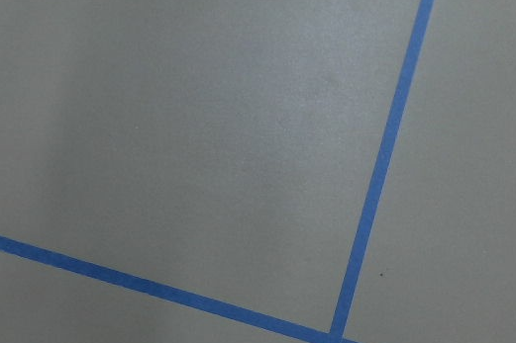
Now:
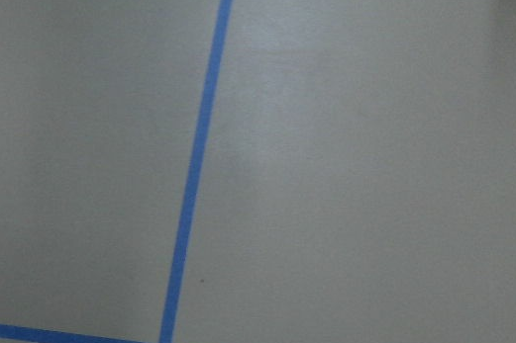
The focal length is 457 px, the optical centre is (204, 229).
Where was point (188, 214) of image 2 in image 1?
[375, 201]
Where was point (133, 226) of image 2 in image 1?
[316, 207]
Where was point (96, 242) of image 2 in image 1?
[277, 218]
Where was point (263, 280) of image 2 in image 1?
[447, 283]
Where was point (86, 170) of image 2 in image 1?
[275, 141]
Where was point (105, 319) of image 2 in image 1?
[277, 300]
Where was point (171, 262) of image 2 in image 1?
[352, 250]
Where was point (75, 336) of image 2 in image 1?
[245, 313]
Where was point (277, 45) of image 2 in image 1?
[487, 36]
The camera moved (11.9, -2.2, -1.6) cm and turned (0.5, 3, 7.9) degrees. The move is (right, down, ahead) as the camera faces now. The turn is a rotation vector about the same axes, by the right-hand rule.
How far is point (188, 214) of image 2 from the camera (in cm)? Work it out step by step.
Match in image 1: (375, 201)
Lens distortion: small
Without the rotation = (375, 201) rotated by (-0.5, -3, -7.9) degrees = (343, 184)
Parallax in x = 343 − 188 = 155 px
Pixels from centre = 343 − 204 = 139 px
Depth = (focal length × move right − pixels from centre × move ahead) ÷ parallax = (457 × 11.9 − 139 × (-1.6)) ÷ 155 = (5438.3 − (-222.4)) ÷ 155 = 5660.7 ÷ 155 = 36.5 cm
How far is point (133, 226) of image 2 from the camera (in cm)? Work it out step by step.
Match in image 1: (316, 207)
Lens distortion: small
Without the rotation = (316, 207) rotated by (-0.5, -3, -7.9) degrees = (287, 198)
Parallax in x = 287 − 133 = 154 px
Pixels from centre = 287 − 204 = 83 px
Depth = (focal length × move right − pixels from centre × move ahead) ÷ parallax = (457 × 11.9 − 83 × (-1.6)) ÷ 154 = (5438.3 − (-132.8)) ÷ 154 = 5571.1 ÷ 154 = 36.2 cm
